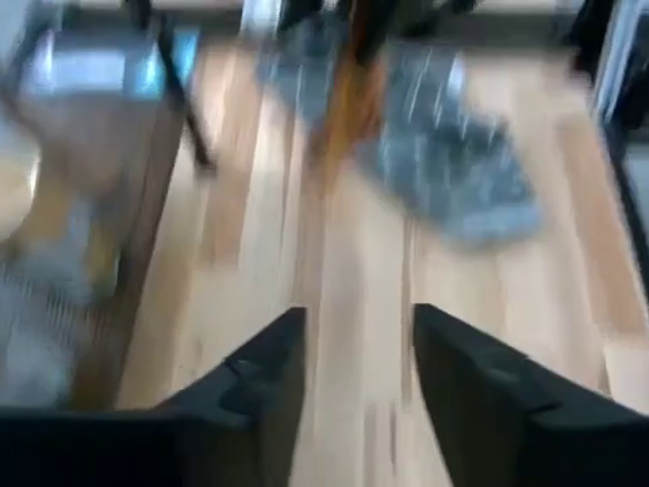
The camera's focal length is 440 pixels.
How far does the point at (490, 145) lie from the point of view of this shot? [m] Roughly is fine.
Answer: 0.50 meters
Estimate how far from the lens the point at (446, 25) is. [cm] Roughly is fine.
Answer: 60 centimeters
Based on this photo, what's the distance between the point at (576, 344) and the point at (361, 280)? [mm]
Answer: 212 millimeters
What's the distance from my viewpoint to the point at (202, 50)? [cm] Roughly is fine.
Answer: 60 centimeters
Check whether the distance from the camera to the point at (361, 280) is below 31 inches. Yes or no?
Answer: yes
